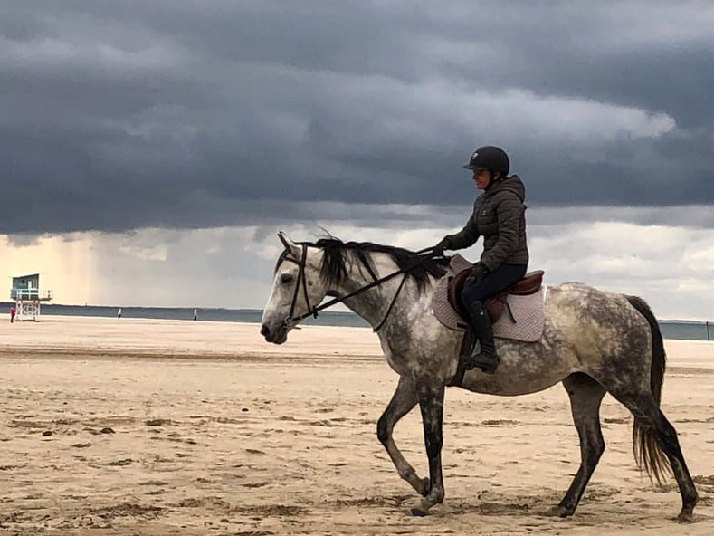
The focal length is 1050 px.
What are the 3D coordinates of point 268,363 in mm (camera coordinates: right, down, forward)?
(-2753, 2964, 32528)

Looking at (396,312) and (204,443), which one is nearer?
(396,312)

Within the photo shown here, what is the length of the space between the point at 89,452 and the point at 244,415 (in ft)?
15.8

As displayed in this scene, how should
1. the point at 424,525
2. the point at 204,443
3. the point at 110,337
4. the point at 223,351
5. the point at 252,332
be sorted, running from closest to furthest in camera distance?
1. the point at 424,525
2. the point at 204,443
3. the point at 223,351
4. the point at 110,337
5. the point at 252,332

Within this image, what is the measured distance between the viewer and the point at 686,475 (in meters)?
9.91

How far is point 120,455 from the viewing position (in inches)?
499

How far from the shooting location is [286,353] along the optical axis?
3965 centimetres

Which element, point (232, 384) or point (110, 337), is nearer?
point (232, 384)

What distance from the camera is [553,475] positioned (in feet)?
40.4

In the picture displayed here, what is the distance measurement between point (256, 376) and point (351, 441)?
41.1 feet

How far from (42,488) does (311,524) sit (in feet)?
10.1

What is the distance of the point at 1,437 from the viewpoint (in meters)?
13.8

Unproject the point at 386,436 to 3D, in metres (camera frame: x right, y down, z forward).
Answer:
(0.30, 1.69, 10.48)

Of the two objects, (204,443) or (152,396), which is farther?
(152,396)

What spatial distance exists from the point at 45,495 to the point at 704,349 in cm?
5058

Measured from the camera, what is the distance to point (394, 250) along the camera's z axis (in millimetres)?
10594

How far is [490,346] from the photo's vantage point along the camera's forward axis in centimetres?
973

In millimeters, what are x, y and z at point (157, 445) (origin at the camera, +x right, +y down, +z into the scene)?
(-2575, 2300, 13551)

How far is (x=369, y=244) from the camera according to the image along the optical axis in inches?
419

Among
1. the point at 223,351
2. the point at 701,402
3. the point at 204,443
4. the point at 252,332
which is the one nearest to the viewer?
the point at 204,443

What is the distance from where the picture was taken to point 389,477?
39.1 feet

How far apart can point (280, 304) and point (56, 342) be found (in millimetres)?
36798

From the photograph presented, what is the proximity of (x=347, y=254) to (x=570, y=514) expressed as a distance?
3.31m
